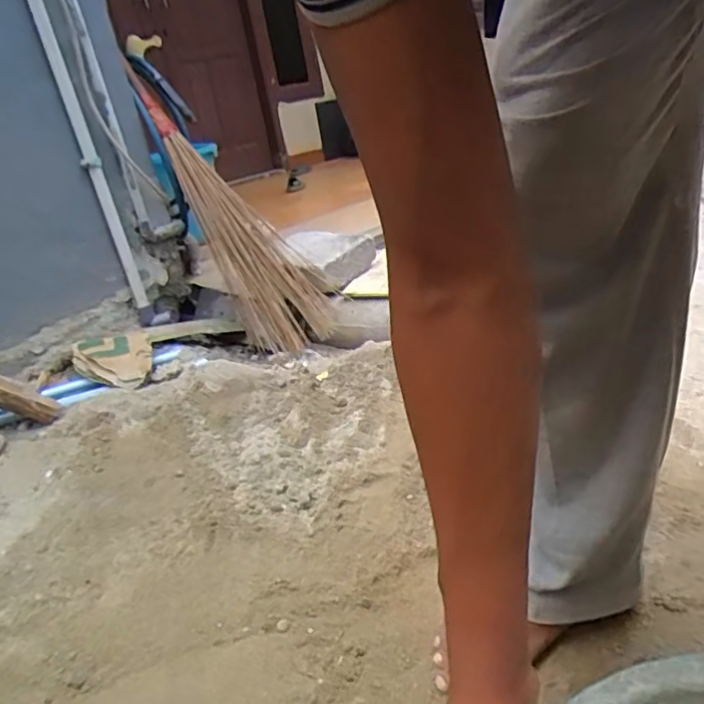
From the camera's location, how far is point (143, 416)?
109.2cm

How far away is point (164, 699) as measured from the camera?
60.1cm

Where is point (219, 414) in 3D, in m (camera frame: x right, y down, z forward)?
(-0.243, 0.115, 1.093)

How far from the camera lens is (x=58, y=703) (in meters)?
0.600

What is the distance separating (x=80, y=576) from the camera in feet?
2.519

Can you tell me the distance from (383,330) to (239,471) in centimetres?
50.5

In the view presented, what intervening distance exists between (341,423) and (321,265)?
0.467 m

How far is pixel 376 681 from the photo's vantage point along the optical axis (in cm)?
62.0

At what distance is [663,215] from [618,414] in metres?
0.173

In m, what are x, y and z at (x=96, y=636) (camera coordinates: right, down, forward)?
(-0.289, 0.322, 0.672)

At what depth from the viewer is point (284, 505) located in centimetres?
86.2

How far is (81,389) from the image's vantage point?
1129mm

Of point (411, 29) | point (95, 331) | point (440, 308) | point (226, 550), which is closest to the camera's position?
point (411, 29)

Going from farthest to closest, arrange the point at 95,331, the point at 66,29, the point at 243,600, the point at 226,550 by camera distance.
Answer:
the point at 95,331 > the point at 66,29 > the point at 226,550 > the point at 243,600

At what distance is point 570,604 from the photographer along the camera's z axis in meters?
0.581

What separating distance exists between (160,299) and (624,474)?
113.3cm

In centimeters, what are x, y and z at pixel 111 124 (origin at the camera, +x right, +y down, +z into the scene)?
(-51.1, -48.4, 126.0)

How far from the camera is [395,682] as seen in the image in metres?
0.618

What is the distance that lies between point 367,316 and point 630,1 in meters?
0.965

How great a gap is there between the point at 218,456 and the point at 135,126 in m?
0.792

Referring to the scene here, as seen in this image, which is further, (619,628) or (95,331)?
(95,331)

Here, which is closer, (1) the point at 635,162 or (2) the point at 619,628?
(1) the point at 635,162

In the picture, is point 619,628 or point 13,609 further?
point 13,609
